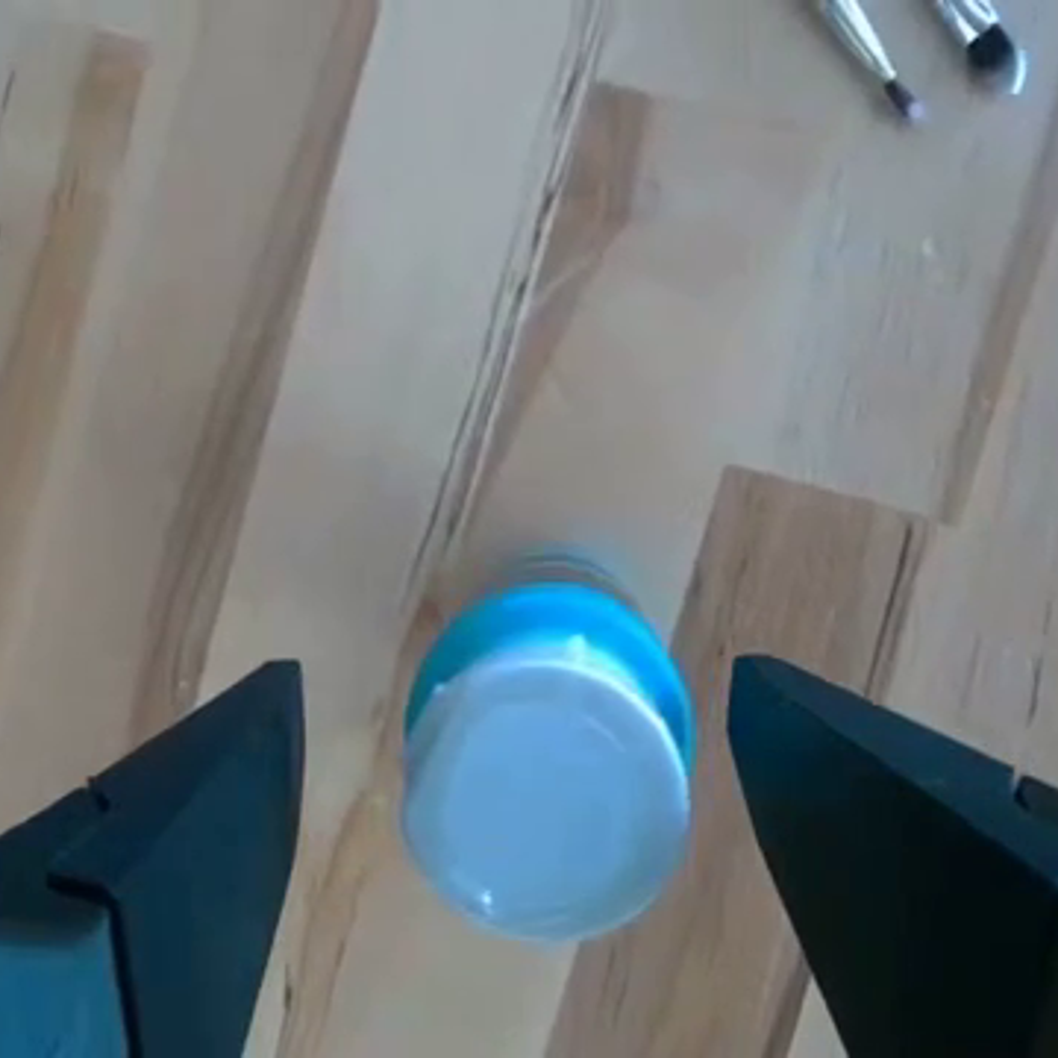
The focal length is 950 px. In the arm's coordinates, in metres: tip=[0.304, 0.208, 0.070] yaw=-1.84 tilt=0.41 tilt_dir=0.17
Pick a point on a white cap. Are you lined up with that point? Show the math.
White cap: at (551, 780)
Where the gripper would land: (537, 689)
Gap right in the image: about 0.003 m
Gap up in the image: about -0.004 m
Image right, in the arm's axes = (cos(yaw), sin(yaw)) = (cos(-1.84), sin(-1.84)) = (-0.266, -0.964)
Image up, in the arm's axes = (-sin(yaw), cos(yaw)) = (0.964, -0.266)
Move = gap right * image right + gap up * image up = 0.003 * (-0.266, -0.964) + (-0.004) * (0.964, -0.266) = (-0.005, -0.002) m
Goal = tip + move = (0.304, 0.208) + (-0.005, -0.002) = (0.299, 0.206) m
Distance to move = sqrt((-0.005)^2 + (-0.002)^2) = 0.005 m
Lined up (within 0.02 m)? 0.005 < 0.02, so yes
